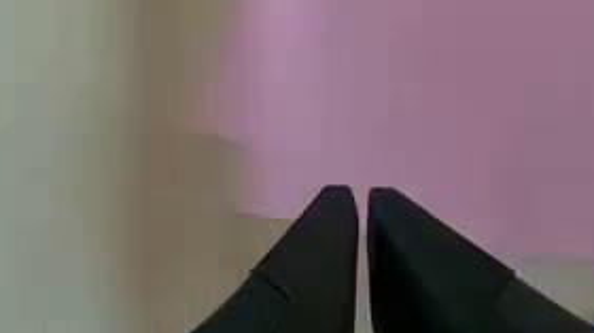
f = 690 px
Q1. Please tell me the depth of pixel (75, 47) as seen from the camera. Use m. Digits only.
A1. 0.152

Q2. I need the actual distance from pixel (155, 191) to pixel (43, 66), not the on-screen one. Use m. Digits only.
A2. 0.038

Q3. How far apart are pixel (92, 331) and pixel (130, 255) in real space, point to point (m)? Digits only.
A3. 0.020

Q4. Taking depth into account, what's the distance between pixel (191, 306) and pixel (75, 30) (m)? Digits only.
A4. 0.067

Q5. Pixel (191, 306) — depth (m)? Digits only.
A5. 0.158

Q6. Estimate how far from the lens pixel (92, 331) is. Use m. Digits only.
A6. 0.159

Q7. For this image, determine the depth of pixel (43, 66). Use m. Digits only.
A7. 0.153

